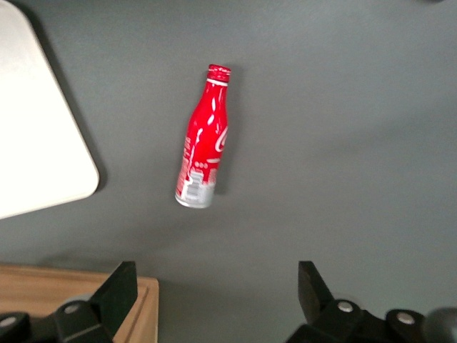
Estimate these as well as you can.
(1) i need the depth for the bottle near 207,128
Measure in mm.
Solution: roughly 335 mm
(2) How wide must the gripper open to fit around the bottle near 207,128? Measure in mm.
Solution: roughly 48 mm
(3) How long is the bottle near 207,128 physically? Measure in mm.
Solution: roughly 182 mm
